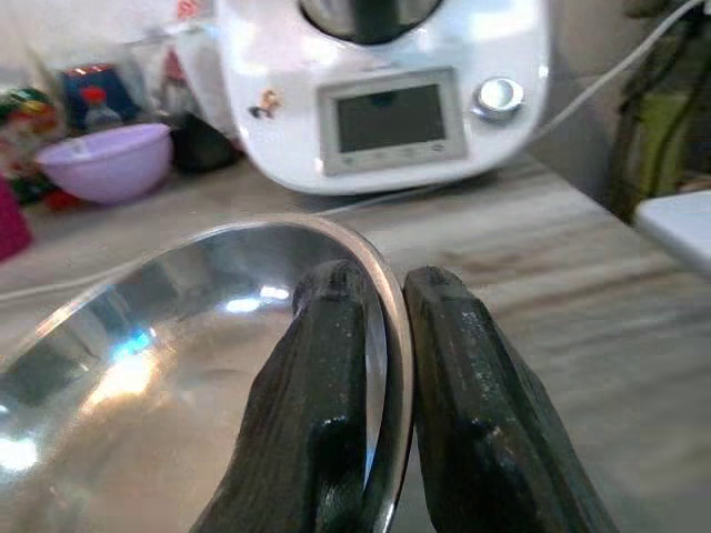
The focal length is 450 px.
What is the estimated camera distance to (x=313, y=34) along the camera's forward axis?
1.228 feet

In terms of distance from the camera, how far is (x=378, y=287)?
10.4cm

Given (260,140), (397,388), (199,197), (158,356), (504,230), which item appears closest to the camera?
(397,388)

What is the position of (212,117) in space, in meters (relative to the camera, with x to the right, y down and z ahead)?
(-0.171, -0.170, 0.528)

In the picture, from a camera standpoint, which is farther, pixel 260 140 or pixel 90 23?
pixel 90 23

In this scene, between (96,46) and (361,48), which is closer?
(361,48)

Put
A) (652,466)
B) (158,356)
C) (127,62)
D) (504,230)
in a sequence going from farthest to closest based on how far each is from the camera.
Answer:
(127,62) > (504,230) > (158,356) > (652,466)

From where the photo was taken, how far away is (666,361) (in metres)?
0.184

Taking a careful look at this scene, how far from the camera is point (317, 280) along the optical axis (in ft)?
0.299

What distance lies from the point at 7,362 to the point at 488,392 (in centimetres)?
18.3

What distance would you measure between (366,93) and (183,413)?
276 millimetres

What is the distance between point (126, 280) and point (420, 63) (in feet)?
0.901

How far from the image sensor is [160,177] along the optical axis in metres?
0.490

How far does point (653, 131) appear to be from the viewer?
1.830 feet

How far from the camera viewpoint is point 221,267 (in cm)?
18.1

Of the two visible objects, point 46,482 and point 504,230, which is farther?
point 504,230

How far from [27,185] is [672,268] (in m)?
0.621

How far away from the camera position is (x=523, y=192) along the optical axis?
1.128 ft

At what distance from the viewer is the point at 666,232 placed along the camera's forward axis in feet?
0.935

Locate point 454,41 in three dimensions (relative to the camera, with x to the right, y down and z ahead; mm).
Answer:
(76, -172, 349)

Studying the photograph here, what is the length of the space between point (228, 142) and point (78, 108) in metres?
0.189

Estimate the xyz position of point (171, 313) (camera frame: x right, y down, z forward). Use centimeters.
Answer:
(-7.7, 2.2, 18.5)

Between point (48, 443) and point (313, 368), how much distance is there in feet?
0.509
